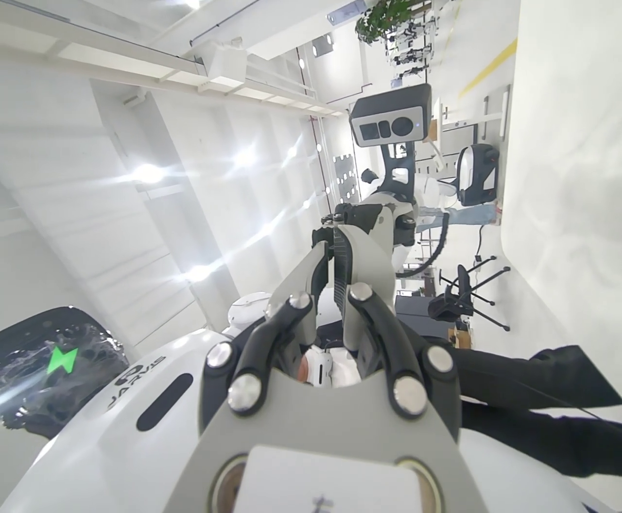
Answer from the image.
Can you measure point (514, 344) to the desk chair at pixel (461, 291)? Reply in plain English. Answer: distance from point (514, 344) to the desk chair at pixel (461, 291) is roughly 0.62 metres
Can you measure point (127, 292) to point (507, 73)? Reply in plain English. Answer: distance from point (127, 292) to point (507, 73) is roughly 5.61 metres
Can you measure point (133, 154) to point (82, 12)? Reply in plain English. Answer: distance from point (133, 154) to point (82, 12) is roughly 1.94 metres
Can you measure point (239, 91) to point (119, 447)? Reply in plain English. Answer: distance from point (239, 91) to point (119, 447) is roughly 6.01 metres
The desk chair at pixel (461, 291) is how far from the camera? Reply in plain English. Answer: Relative to the camera, the desk chair at pixel (461, 291) sits at a depth of 2.45 metres.
From the camera, how far is point (239, 91)? Reply in plain English. Answer: In camera coordinates, point (239, 91) has a depth of 4.79 metres.
Say the depth of point (127, 292). Reply in plain English. Answer: Along the camera's viewing axis, point (127, 292) is 3.47 metres out.
Tell me the distance from the viewpoint to point (82, 12). Reply in plain English. Answer: Relative to the camera, point (82, 12) sits at a depth of 3.04 metres.
